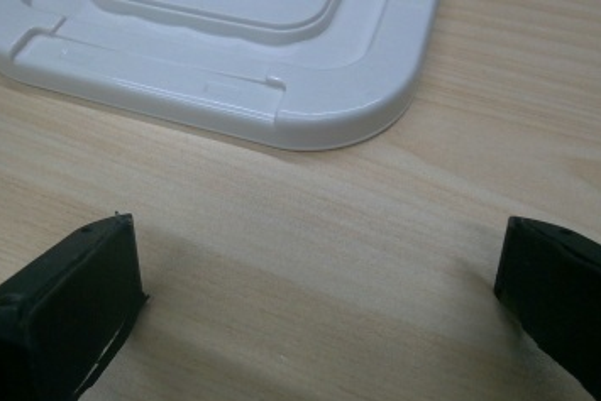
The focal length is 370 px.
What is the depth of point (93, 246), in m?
0.066
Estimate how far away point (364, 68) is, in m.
0.117
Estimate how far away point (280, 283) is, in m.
0.098
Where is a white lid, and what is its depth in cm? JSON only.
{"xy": [288, 73], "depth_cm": 11.6}
